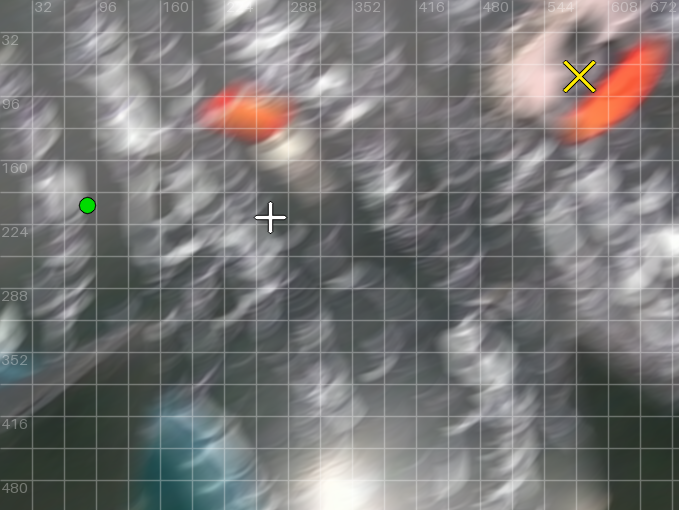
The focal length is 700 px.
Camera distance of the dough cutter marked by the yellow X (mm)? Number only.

512

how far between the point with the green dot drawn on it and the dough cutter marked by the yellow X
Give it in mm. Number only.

357

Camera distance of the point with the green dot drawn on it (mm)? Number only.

409

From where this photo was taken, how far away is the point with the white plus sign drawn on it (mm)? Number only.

427

